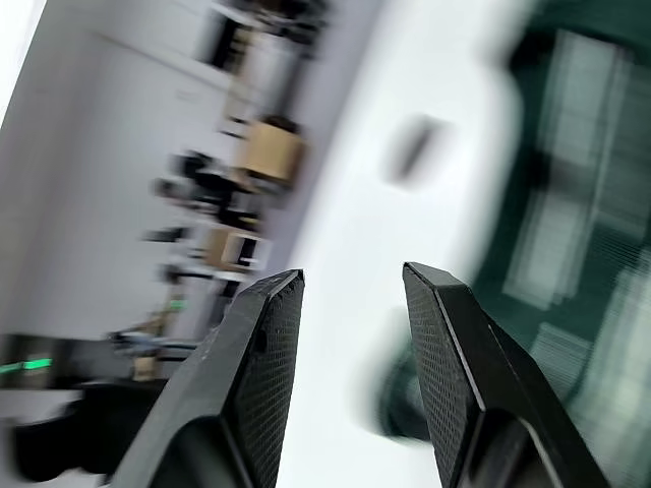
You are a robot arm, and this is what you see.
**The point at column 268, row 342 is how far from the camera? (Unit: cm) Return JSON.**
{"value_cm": 6.8}

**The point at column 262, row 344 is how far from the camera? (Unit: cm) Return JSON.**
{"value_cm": 6.5}

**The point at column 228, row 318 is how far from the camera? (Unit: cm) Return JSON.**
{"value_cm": 6.8}

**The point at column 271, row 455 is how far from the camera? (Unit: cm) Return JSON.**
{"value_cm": 6.8}

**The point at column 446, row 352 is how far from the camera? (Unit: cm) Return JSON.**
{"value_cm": 6.5}

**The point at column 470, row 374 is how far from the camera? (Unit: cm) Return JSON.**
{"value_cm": 5.6}

